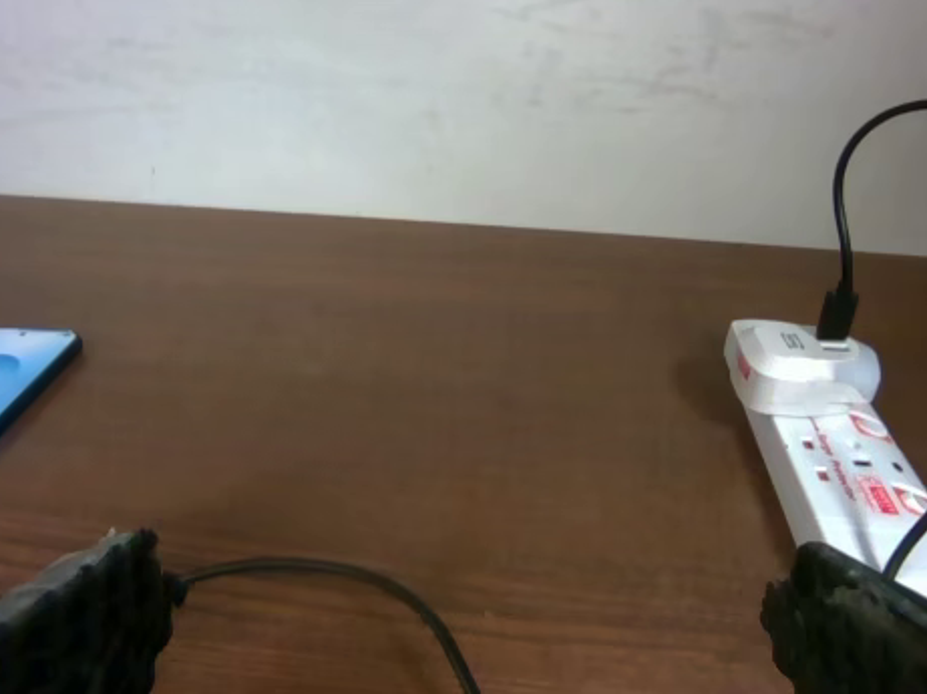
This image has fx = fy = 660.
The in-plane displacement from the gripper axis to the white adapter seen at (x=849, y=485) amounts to 7in right and 5in down.
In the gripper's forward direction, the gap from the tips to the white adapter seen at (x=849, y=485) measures 7in.
